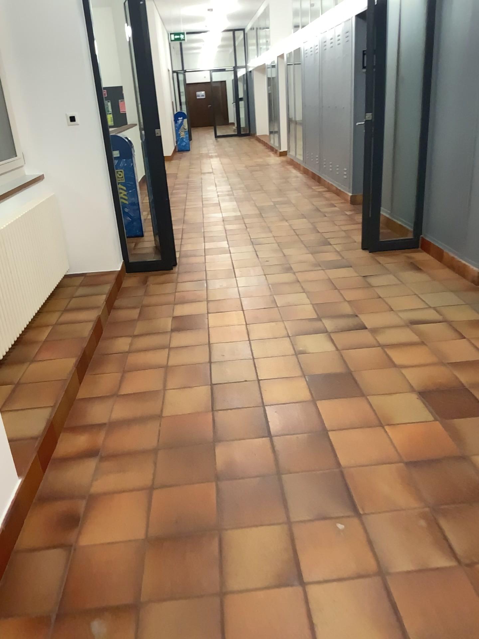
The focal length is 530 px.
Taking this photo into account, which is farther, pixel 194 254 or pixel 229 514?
pixel 194 254

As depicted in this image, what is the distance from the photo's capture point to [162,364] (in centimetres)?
301

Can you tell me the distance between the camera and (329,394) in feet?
8.50

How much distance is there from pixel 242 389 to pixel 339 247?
2.56 meters

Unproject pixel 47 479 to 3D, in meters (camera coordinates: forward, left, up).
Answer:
(2.14, 0.77, -0.67)

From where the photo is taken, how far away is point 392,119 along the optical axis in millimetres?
4672

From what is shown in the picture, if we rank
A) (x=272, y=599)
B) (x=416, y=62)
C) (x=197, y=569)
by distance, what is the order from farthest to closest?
(x=416, y=62) → (x=197, y=569) → (x=272, y=599)

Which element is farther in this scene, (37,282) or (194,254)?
(194,254)

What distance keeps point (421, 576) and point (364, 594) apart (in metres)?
0.19

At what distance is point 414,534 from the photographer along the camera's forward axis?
1.75m

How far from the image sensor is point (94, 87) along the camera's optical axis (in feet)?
12.9

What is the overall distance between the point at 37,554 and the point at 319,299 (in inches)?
98.3

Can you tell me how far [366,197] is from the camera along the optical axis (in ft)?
15.4

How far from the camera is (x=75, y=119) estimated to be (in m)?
3.97

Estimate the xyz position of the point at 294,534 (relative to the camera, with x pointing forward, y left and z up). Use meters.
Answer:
(1.79, -0.19, -0.74)

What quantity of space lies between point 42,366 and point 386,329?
1.99m

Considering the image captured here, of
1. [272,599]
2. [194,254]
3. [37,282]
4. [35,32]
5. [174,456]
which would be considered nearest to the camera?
[272,599]

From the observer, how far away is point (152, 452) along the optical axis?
2.27 m

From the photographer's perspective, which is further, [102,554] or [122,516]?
[122,516]

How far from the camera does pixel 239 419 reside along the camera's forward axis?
2.45 metres

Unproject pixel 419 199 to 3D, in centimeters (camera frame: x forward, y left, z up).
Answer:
(466, -158, 99)

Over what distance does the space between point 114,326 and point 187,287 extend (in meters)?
0.82

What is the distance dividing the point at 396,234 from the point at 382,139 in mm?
908
